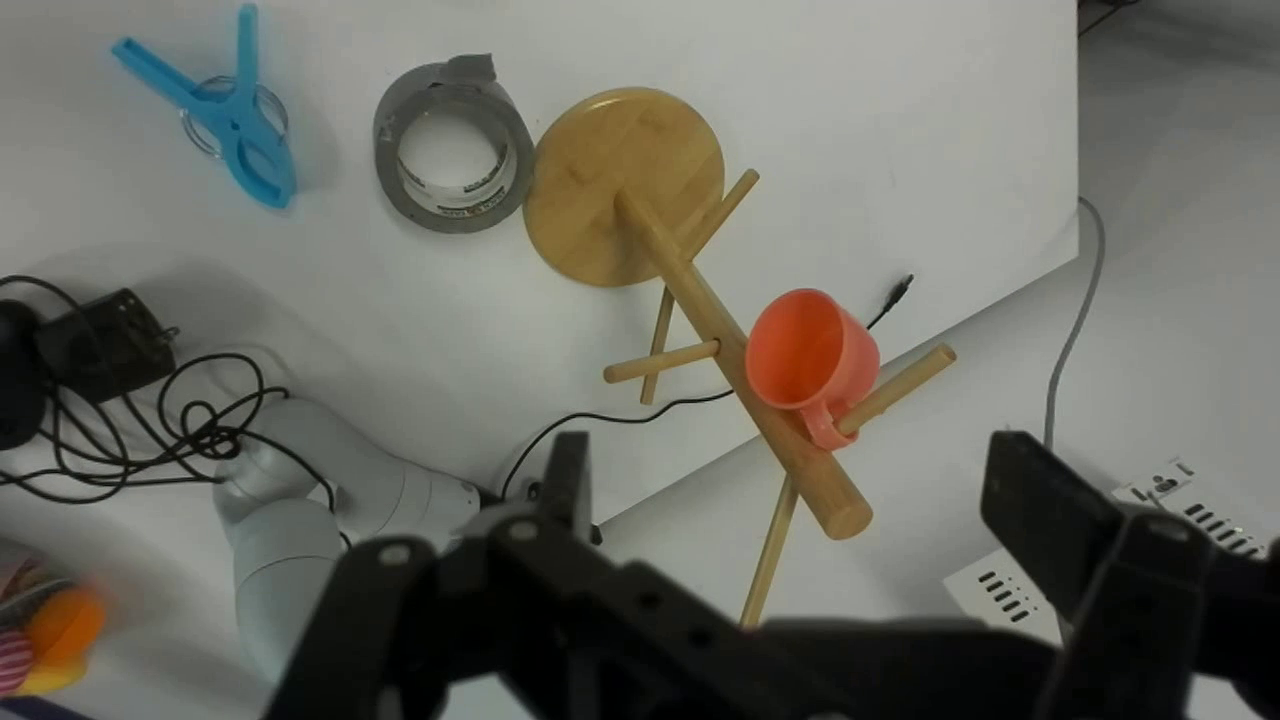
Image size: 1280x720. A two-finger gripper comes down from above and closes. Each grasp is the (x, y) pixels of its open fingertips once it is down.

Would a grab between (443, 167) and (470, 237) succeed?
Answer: Yes

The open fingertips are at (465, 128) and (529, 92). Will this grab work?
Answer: Yes

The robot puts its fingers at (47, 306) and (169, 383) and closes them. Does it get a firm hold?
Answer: Yes

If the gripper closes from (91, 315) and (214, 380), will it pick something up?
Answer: No

